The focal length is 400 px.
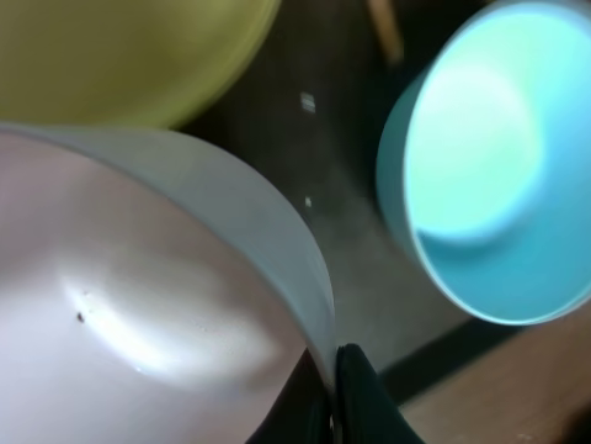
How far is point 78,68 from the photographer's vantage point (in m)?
0.143

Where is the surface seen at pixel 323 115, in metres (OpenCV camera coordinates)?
(0.012, -0.045, 0.170)

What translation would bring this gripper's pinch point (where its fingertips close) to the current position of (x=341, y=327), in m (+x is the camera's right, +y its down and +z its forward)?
(0.015, 0.015, 0.089)

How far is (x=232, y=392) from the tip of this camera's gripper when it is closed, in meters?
0.052

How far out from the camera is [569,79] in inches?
6.48

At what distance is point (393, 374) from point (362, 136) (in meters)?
0.116

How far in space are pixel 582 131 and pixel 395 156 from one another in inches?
4.09

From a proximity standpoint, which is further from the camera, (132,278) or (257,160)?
(257,160)

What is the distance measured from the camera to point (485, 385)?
0.213m

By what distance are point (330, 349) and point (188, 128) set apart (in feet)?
0.361

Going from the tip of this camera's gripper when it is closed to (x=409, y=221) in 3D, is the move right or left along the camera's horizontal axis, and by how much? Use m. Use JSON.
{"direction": "right", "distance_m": 0.032}

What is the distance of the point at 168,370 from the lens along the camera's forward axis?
0.459 feet

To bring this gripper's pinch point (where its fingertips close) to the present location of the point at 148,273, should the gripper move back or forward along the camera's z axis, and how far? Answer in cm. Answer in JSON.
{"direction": "forward", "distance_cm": 4.3}

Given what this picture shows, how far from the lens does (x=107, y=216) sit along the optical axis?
13.1 centimetres

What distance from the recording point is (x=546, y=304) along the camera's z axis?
0.155m

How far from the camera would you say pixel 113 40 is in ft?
0.476

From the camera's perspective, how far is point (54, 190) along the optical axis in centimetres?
12.1

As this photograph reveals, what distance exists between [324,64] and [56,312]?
0.135 m

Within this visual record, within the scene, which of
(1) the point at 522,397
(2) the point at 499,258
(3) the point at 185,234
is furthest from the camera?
(1) the point at 522,397

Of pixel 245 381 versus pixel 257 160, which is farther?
pixel 257 160

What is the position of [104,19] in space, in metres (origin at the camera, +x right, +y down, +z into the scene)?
(-0.066, -0.071, 0.144)

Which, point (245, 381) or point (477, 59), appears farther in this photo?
point (477, 59)

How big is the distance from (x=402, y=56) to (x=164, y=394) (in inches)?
6.54

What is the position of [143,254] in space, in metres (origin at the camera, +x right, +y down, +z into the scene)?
(-0.050, 0.011, 0.136)

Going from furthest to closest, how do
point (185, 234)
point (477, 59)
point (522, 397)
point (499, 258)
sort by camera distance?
1. point (522, 397)
2. point (499, 258)
3. point (477, 59)
4. point (185, 234)

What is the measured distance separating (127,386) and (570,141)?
21.4 cm

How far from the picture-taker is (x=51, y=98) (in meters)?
0.142
